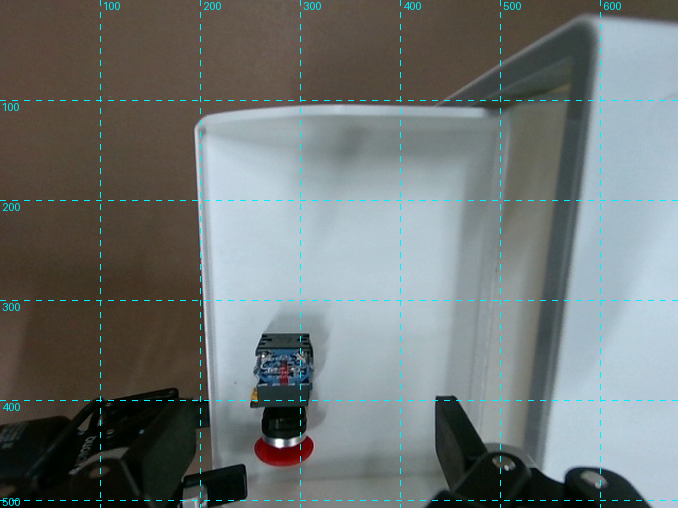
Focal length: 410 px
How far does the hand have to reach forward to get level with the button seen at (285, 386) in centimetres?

8.9

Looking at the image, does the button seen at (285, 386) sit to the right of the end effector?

No.

